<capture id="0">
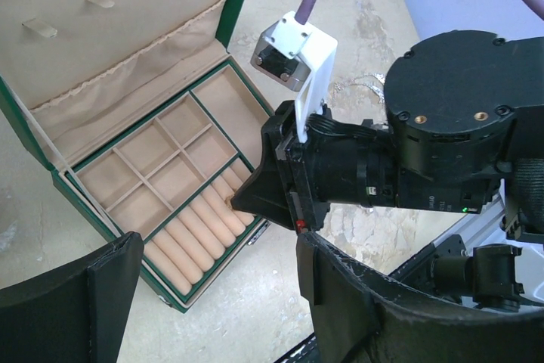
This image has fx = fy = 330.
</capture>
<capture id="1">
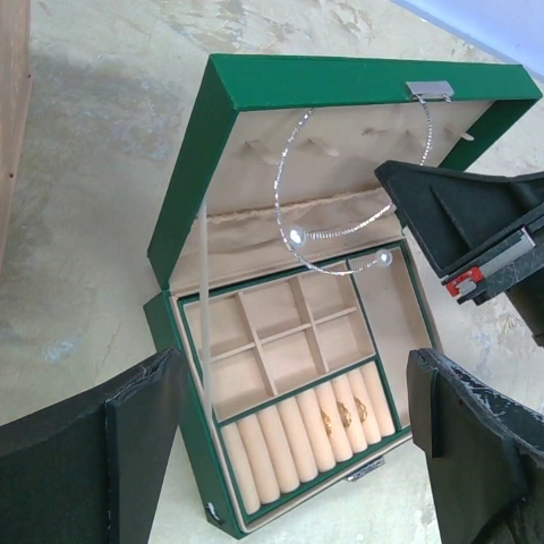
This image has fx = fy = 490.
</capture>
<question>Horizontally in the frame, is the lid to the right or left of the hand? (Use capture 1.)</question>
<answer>right</answer>
